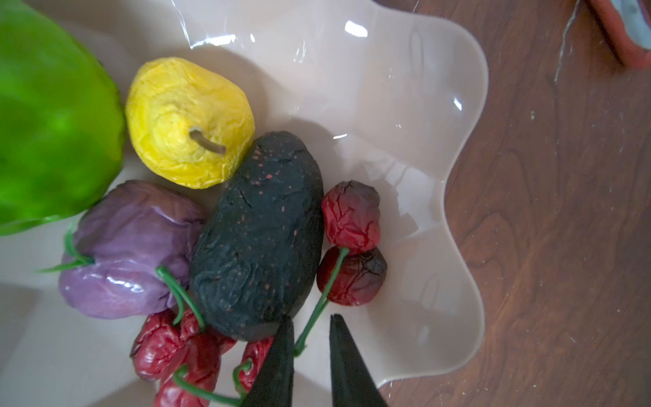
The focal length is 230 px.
Query: From this vantage point, how far off is pixel 373,153?
Options: 0.072 m | 0.045 m | 0.117 m | 0.189 m
Result: 0.117 m
Query: 0.1 m — is pixel 97,359 closer than that to the camera?
Options: Yes | No
Result: No
Query: Tell me the distance from the viewpoint to pixel 279,187.
Options: 0.289 m | 0.165 m | 0.094 m
Result: 0.094 m
Query: I want to know how far pixel 441,300 is from pixel 287,220.
Options: 0.042 m | 0.015 m | 0.072 m | 0.025 m
Result: 0.072 m
